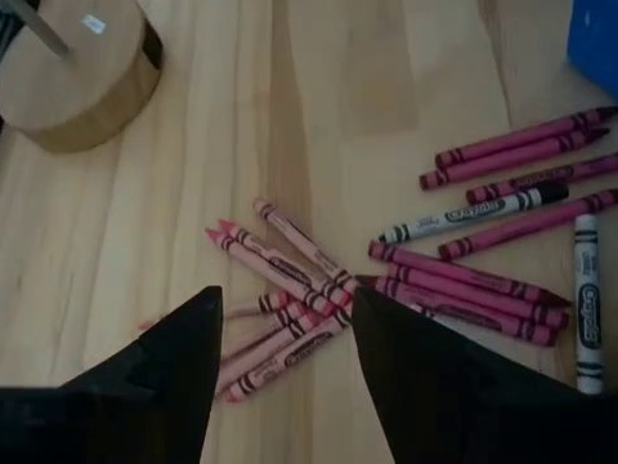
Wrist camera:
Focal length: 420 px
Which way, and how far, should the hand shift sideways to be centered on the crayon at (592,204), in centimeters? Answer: Right by 15.1 centimeters
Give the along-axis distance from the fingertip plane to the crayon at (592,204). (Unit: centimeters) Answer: 9.4 centimeters
